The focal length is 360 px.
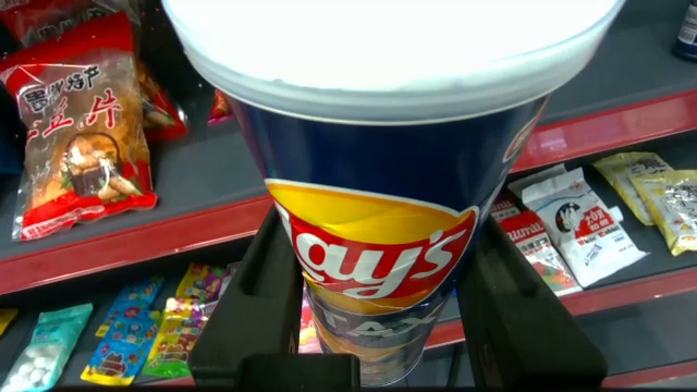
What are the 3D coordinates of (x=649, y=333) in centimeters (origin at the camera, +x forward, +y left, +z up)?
(92.8, -77.8, -33.4)

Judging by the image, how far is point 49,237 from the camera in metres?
0.405

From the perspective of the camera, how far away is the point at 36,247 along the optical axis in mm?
400

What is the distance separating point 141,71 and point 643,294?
91.3 centimetres

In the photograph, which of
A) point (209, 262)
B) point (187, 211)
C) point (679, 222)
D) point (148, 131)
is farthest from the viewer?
point (209, 262)

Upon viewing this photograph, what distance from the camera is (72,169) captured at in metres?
0.397

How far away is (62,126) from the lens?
40.4cm

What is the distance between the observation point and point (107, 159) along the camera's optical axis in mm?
392

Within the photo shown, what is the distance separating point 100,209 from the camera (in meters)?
0.400

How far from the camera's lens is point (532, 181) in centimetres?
75.4

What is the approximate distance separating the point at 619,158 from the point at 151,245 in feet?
3.028

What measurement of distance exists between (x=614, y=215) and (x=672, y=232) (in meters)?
0.095

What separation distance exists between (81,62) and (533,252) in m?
0.757

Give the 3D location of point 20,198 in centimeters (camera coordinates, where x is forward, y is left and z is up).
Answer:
(42.6, 40.3, 0.9)

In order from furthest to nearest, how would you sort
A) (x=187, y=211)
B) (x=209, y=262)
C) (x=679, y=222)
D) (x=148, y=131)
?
1. (x=209, y=262)
2. (x=679, y=222)
3. (x=148, y=131)
4. (x=187, y=211)

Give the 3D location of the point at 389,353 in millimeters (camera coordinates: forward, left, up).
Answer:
(113, -12, -47)

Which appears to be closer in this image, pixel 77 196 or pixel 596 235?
pixel 77 196

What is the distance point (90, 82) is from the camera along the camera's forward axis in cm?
42.4

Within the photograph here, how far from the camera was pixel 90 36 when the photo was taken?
43.9 centimetres

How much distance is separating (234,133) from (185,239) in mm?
165

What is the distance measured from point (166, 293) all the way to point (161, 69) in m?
0.507

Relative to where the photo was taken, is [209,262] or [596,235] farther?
[209,262]

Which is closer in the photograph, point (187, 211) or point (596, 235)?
point (187, 211)
